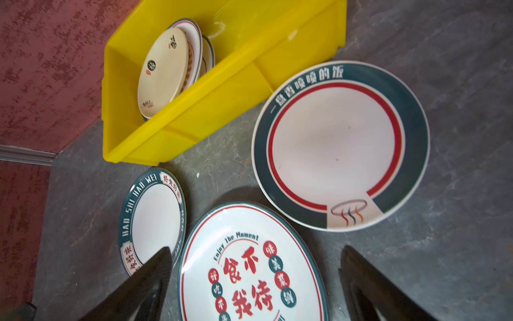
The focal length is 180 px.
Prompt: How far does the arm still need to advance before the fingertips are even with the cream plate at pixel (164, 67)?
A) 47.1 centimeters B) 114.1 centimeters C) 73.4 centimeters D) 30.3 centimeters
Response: D

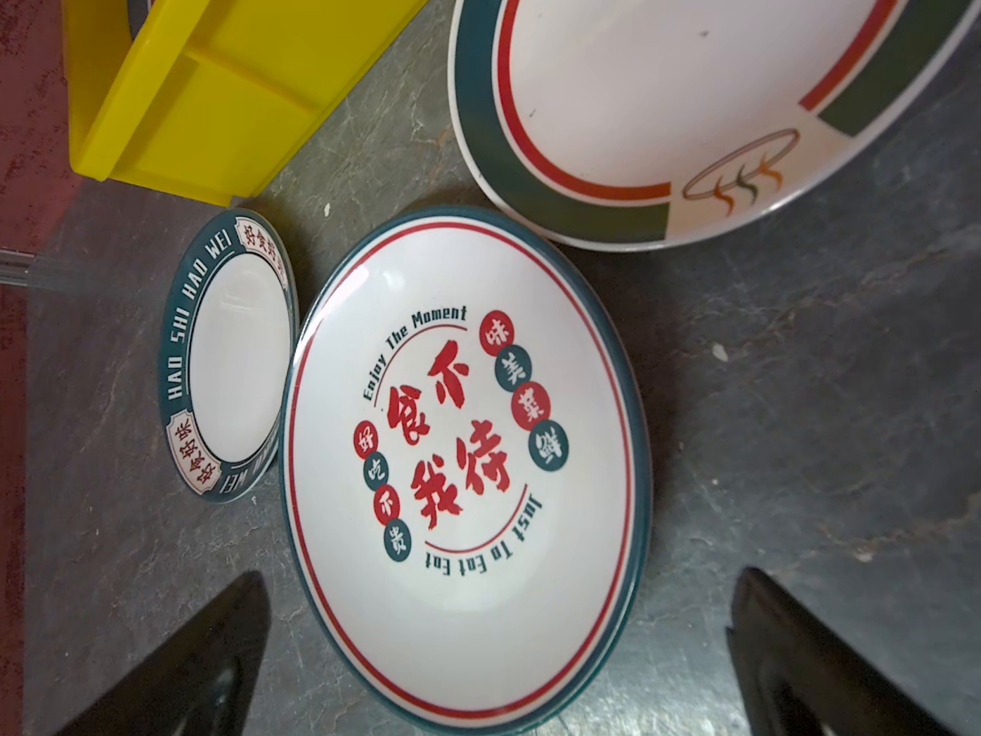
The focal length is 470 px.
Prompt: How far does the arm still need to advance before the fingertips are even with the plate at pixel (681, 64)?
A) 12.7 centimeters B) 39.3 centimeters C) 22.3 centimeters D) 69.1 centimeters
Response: A

